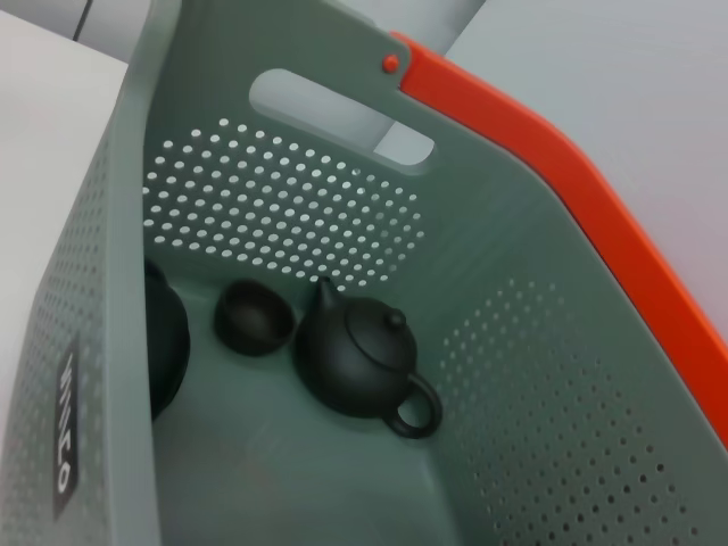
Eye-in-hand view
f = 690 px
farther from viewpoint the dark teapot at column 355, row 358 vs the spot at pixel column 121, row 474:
the dark teapot at column 355, row 358
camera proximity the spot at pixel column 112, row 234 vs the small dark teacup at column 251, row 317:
the spot at pixel column 112, row 234
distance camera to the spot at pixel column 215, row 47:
30.3 centimeters
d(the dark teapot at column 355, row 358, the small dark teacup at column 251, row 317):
6.7 centimeters
